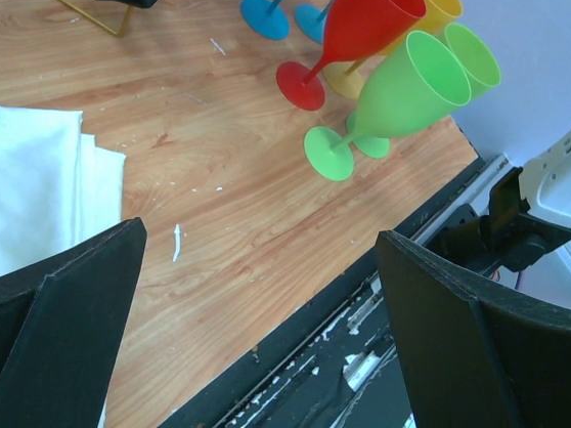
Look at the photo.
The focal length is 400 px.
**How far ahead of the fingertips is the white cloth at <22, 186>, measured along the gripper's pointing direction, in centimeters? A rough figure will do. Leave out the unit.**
10

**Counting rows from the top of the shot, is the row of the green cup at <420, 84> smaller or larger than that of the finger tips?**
smaller

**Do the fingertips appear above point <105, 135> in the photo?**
no

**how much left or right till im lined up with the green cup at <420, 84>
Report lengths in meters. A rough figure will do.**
right: 0.13

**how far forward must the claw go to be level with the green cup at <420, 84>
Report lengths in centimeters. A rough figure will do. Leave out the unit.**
21

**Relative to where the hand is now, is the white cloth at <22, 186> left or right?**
left

